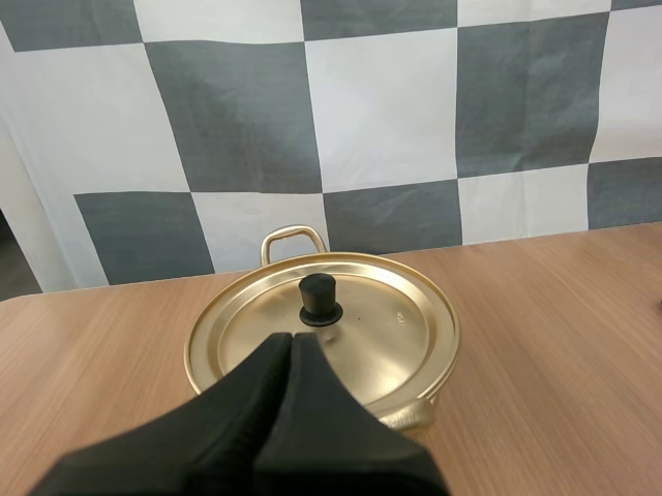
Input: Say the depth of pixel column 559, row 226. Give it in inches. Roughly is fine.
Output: Roughly 19 inches from the viewpoint.
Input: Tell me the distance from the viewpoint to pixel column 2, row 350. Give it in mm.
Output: 399 millimetres.
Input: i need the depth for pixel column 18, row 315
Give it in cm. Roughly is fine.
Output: Somewhere near 45 centimetres.
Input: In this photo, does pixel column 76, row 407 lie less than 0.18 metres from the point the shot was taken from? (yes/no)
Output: no
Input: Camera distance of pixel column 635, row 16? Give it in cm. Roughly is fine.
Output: About 42 centimetres from the camera.
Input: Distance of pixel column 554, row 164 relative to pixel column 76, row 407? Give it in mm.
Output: Best guess: 535 millimetres.
